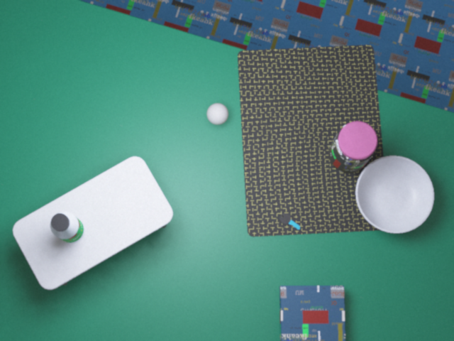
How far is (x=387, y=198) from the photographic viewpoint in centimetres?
158.4

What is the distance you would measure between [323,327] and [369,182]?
295 mm

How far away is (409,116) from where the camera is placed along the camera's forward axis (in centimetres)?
162.4

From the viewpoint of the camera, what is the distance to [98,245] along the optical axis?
4.826 feet

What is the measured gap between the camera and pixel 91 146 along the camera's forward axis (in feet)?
5.27

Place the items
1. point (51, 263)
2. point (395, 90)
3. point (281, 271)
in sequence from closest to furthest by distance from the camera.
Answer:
point (51, 263) → point (281, 271) → point (395, 90)

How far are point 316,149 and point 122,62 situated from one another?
1.415 feet

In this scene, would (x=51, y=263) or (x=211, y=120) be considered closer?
(x=51, y=263)

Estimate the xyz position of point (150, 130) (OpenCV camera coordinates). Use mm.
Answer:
(-152, -80, 1614)

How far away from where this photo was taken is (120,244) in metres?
1.47

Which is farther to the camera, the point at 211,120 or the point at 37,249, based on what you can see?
the point at 211,120

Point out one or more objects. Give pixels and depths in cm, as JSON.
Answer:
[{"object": "bottle", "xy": [67, 227], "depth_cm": 136.7}, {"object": "bowl", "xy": [394, 194], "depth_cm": 158.6}]

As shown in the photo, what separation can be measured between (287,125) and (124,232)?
396mm

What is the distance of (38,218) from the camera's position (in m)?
1.48

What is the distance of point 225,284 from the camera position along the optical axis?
1.55 m

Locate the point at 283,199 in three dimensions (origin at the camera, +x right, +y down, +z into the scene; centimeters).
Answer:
(11.1, 5.8, 158.6)

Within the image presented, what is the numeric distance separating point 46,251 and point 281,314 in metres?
0.45

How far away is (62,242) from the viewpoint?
4.828ft
